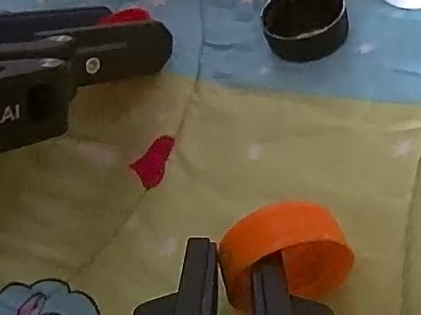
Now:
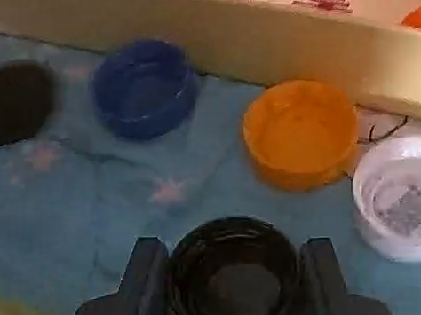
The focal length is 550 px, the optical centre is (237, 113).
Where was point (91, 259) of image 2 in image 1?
[201, 42]
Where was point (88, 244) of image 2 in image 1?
[198, 33]
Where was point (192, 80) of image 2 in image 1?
out of view
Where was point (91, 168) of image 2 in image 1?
out of view
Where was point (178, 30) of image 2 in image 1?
out of view
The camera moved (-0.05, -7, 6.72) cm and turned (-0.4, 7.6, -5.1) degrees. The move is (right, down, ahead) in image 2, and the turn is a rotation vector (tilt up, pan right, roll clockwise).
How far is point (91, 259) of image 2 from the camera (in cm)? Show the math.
In image 1: (201, 42)
Lens distortion: too large to triangulate
Estimated depth ≈ 13.8 cm
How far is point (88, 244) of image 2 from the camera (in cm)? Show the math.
In image 1: (198, 33)
Lens distortion: too large to triangulate
Estimated depth ≈ 14.1 cm
